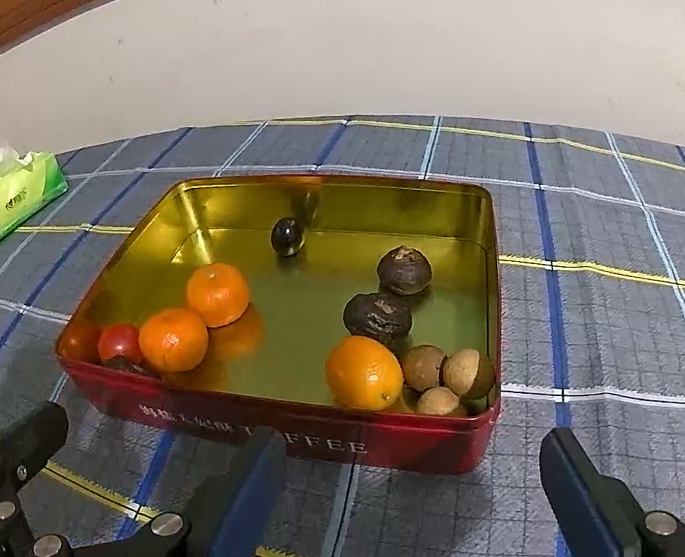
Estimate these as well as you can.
Relative to the camera, the surface at (x=119, y=105) sits at a depth of 69 centimeters.
The vector from the surface at (x=575, y=235) to the surface at (x=119, y=105) has a length of 75 centimeters.
The direct distance between the surface at (x=206, y=78) and the surface at (x=154, y=453) works out to 60 centimeters.
In this image, the depth of the surface at (x=154, y=453) is roughly 22 centimeters.
